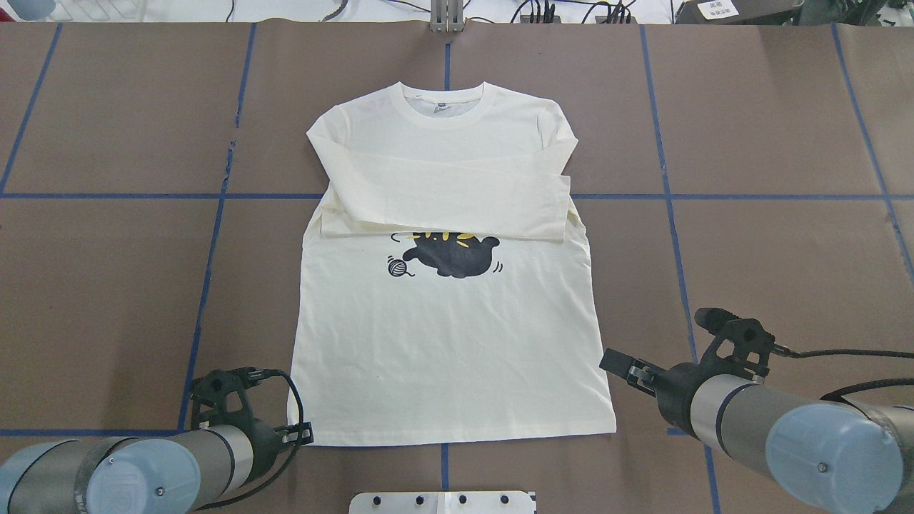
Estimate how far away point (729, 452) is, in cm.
45.4
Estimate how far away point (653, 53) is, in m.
1.019
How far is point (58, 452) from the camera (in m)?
0.467
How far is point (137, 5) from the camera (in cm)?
118.7
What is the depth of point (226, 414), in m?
0.574
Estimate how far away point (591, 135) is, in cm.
94.3
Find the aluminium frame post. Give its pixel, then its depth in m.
(447, 16), 0.991 m
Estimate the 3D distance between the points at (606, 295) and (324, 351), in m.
0.470
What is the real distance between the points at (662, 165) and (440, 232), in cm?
43.4
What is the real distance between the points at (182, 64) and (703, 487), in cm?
119.4
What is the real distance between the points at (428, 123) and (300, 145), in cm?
24.2
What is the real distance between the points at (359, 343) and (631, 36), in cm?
82.0
